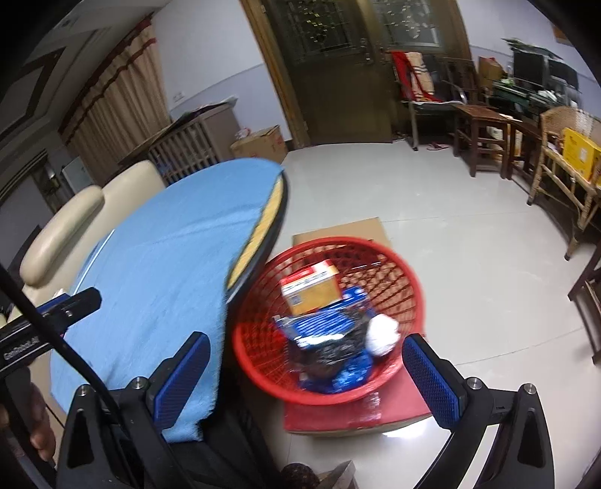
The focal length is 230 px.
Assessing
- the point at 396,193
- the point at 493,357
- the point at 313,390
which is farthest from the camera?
the point at 396,193

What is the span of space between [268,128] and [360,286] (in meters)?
2.479

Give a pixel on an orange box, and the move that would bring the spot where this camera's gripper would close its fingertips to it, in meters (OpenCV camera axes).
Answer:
(314, 288), offset (0.013, -0.002, 0.203)

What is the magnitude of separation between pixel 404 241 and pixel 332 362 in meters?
0.978

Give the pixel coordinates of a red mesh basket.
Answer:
(409, 301)

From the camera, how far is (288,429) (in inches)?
11.47

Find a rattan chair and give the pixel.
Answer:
(567, 177)

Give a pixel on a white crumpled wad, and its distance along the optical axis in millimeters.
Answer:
(383, 333), 290 millimeters

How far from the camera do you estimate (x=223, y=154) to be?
200.6 cm

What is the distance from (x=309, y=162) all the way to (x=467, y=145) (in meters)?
1.548

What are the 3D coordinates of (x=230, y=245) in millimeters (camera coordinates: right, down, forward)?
(-110, -29, 333)

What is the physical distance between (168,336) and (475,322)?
3.078 ft

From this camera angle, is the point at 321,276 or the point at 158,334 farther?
the point at 321,276

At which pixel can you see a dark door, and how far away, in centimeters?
[338, 75], 165.5 centimeters

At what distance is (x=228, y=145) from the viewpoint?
2065 millimetres

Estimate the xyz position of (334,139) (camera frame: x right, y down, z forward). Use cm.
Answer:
(33.9, -137.4, 226.4)

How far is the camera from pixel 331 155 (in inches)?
82.04

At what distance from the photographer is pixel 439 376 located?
7.1 cm

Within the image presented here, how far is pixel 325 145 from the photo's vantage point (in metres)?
2.356

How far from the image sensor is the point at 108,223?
71.8cm

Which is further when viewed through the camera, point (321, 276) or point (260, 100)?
point (260, 100)

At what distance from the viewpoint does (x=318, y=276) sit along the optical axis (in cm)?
33.7
